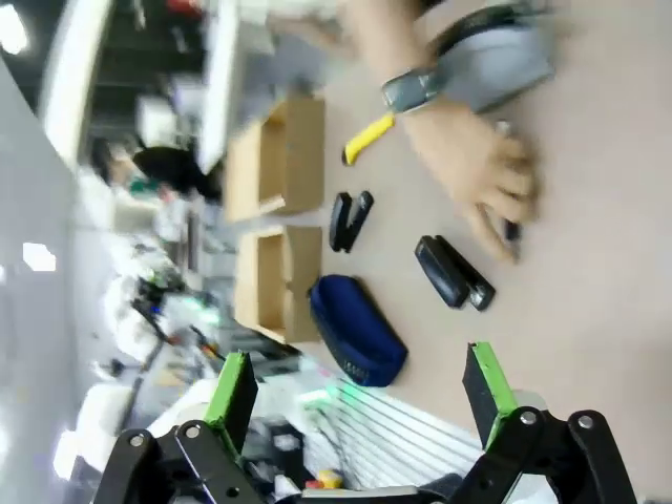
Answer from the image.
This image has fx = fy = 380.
Estimate how far from the lens point (x=429, y=226) is. Measure in m. Digits only.

0.513

Length of the straight line joining point (x=429, y=226) and point (x=335, y=87), in m? Digits only.

0.425

Point (x=618, y=85) is less than 0.7 m from camera, true?

yes

If you measured straight from point (x=618, y=85) to point (x=134, y=218) with a ruler, what would you get, in m? Digits only.

5.951

Depth of point (x=335, y=87) minus depth of point (x=628, y=218), in m? Digits only.

0.490

